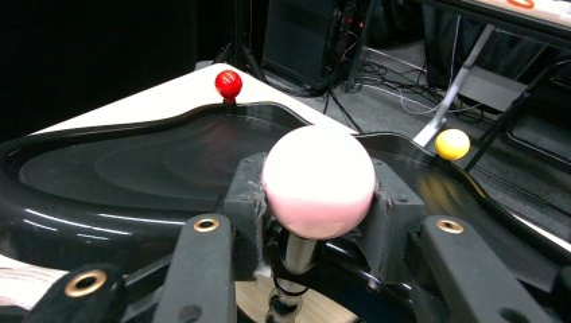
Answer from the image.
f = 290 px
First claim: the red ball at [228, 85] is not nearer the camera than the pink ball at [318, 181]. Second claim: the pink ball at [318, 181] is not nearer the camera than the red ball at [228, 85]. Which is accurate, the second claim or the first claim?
the first claim
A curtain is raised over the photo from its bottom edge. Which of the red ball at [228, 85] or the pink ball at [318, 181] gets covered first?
the pink ball
